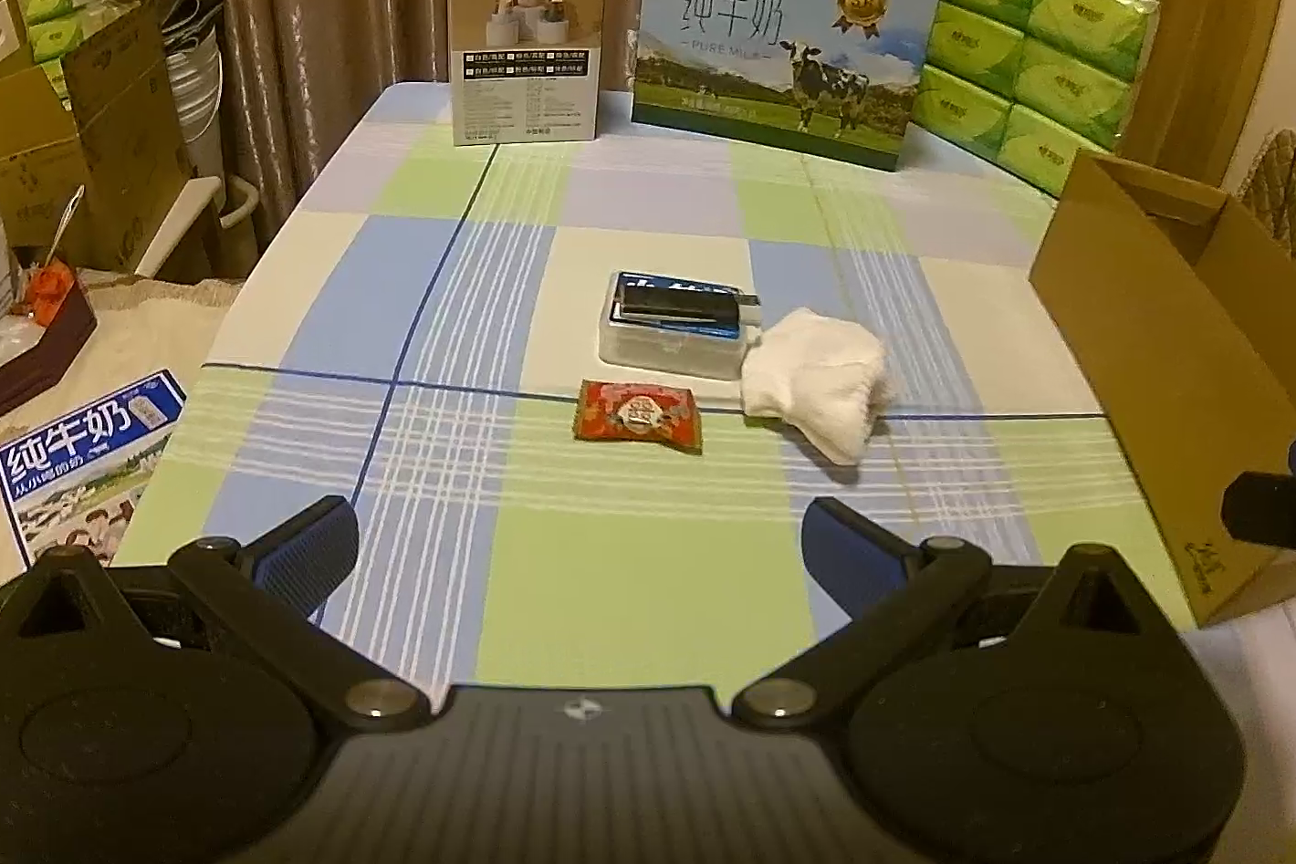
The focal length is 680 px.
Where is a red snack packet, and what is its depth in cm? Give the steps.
Position in the image: (611, 410)
Opposite edges: (577, 407), (699, 421)
Apparent span = sqrt((699 - 577)^2 + (421 - 407)^2) = 123 px
Real span ≈ 6.6 cm
Distance = focal length * real span / apparent span = 680 * 6.6 / 123 = 36.5 cm
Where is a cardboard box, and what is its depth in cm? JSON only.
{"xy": [120, 142], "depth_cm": 90.2}
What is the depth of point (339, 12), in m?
1.357
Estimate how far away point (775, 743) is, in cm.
5.4
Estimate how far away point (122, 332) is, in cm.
78.0
